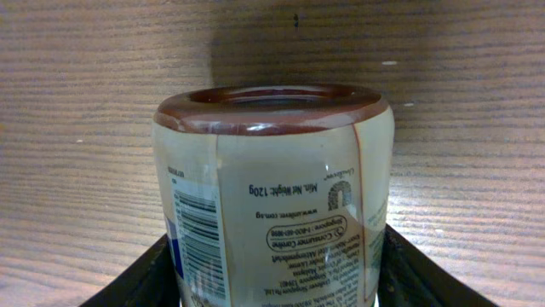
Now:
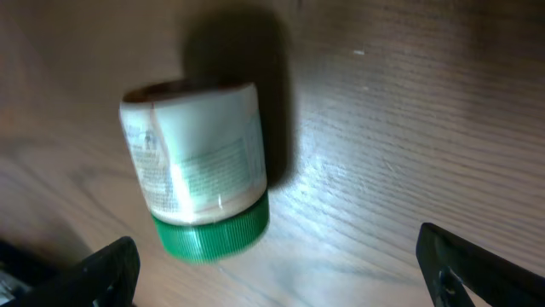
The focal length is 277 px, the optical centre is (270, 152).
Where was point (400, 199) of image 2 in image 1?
[489, 232]
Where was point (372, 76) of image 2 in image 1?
[414, 88]
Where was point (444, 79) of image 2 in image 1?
[509, 67]
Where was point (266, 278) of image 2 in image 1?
out of view
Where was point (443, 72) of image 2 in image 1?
[505, 58]
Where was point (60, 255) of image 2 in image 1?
out of view
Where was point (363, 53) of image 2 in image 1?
[395, 63]
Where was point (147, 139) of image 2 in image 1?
moved
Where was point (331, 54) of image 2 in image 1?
[354, 74]
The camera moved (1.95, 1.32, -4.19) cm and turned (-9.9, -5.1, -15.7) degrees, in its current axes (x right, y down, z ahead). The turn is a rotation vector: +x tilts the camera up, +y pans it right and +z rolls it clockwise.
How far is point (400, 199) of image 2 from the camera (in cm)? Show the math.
Same point in image 1: (489, 232)
Lens distortion: small
With the camera's turn undone = (489, 232) rotated by (9.9, 5.1, 15.7) degrees = (494, 246)
Parallax in x = 494 - 400 = 94 px
Pixels from centre = 494 - 270 = 224 px
Depth = (focal length * move right - pixels from centre * move ahead) / parallax = (277 * 1.95 - 224 * (-4.19)) / 94 = (540.15 - (-938.56)) / 94 = 1478.71 / 94 = 15.7 cm
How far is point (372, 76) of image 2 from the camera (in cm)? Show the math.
Same point in image 1: (414, 88)
Lens distortion: small
With the camera's turn undone = (414, 88) rotated by (9.9, 5.1, 15.7) degrees = (475, 81)
Parallax in x = 475 - 372 = 103 px
Pixels from centre = 475 - 270 = 205 px
Depth = (focal length * move right - pixels from centre * move ahead) / parallax = (277 * 1.95 - 205 * (-4.19)) / 103 = (540.15 - (-858.95)) / 103 = 1399.1 / 103 = 13.6 cm
